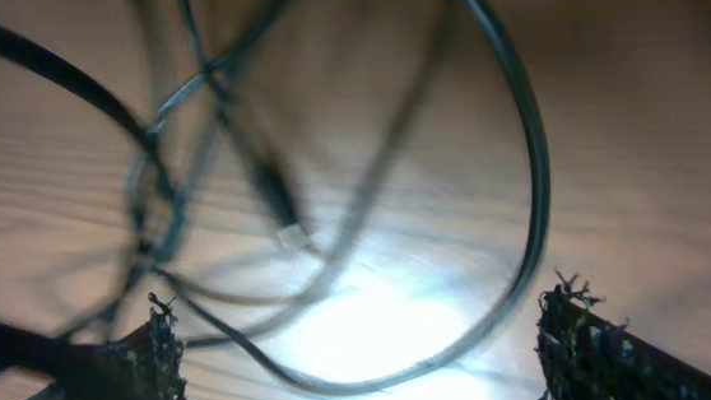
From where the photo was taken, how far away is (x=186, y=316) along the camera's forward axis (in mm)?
235

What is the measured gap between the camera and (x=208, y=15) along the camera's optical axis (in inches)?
8.14

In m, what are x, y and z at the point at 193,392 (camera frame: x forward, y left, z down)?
(0.242, 0.096, 0.114)

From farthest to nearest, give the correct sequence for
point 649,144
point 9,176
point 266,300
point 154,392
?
point 9,176 → point 266,300 → point 649,144 → point 154,392

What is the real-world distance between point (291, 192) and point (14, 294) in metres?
0.202

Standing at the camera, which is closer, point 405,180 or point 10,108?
point 405,180

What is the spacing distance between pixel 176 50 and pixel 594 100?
0.665ft

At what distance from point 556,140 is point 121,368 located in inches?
7.11

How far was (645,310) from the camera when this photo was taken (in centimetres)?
18.7

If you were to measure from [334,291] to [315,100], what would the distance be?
98 mm

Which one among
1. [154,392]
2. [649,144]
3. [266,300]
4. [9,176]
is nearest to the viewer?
[154,392]

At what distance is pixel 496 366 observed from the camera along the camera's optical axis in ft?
0.670

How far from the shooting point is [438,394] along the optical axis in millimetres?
212

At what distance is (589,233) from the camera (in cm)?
18.7

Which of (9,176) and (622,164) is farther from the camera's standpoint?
(9,176)

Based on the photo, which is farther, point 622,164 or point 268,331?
point 268,331

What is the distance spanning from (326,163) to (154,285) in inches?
4.98

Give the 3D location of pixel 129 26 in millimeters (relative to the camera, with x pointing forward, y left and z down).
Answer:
(216, 121, -93)

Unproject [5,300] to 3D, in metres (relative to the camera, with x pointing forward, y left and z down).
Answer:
(0.261, 0.226, 0.065)

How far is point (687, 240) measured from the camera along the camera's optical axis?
18.0 centimetres

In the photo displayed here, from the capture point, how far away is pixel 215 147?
21.7 cm

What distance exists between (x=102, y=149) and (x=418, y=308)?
0.195 m

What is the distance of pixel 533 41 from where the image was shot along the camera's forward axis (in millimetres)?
180
